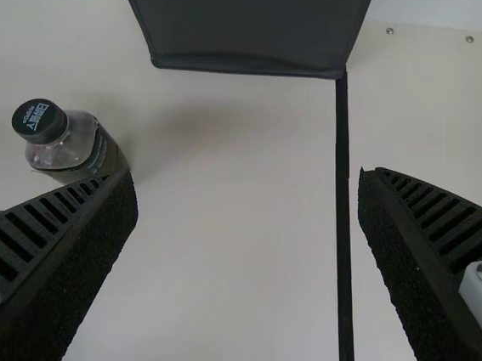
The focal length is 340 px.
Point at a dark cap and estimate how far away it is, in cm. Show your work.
Position in the image: (38, 121)
Opposite edges: (23, 137), (56, 105)
Apparent span = sqrt((56 - 23)^2 + (137 - 105)^2) = 46 px
Actual span ≈ 3.8 cm
Distance from the camera = focal length * actual span / apparent span = 340 * 3.8 / 46 = 28.1 cm
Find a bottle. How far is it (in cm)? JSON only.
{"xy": [70, 148], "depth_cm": 32.1}
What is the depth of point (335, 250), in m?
0.424
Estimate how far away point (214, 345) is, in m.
0.375
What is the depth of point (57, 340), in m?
0.071
